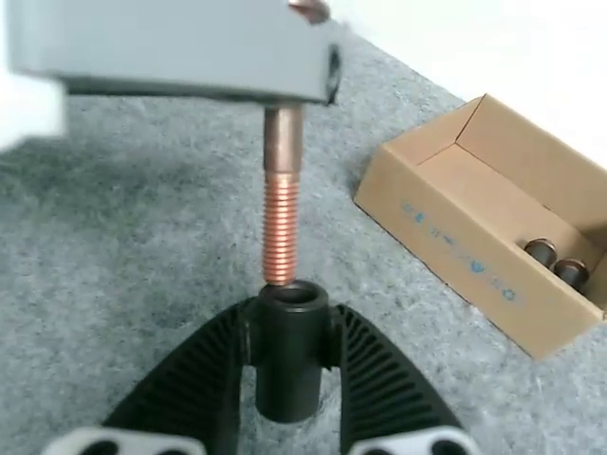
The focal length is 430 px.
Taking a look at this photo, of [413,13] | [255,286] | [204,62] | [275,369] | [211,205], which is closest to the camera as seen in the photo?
[204,62]

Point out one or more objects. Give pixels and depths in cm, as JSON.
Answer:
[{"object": "coppery hex-head bolt", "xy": [281, 218], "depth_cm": 11.2}, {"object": "smooth dark tubular sleeve", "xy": [289, 360], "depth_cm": 11.3}]

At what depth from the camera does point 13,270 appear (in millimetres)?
202

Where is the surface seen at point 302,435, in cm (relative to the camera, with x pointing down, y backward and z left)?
(9.0, -18.5, 0.5)

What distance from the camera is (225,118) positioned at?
12.70 inches

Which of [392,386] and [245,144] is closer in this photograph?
[392,386]

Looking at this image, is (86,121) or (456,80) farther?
(456,80)

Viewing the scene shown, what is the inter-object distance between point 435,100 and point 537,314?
27.0cm

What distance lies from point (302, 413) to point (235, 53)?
9.6cm

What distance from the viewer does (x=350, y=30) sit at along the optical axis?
50.0 centimetres

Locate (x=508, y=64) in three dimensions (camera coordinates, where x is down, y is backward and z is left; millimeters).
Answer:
(-157, -413, -187)

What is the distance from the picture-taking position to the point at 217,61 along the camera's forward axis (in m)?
0.07

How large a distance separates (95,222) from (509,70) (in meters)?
0.39

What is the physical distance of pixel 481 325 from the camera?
0.25m

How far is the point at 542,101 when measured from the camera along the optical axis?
1.340ft

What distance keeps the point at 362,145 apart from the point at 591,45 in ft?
0.71

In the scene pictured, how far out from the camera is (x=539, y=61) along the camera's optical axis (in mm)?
395

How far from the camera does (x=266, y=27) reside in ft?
0.24
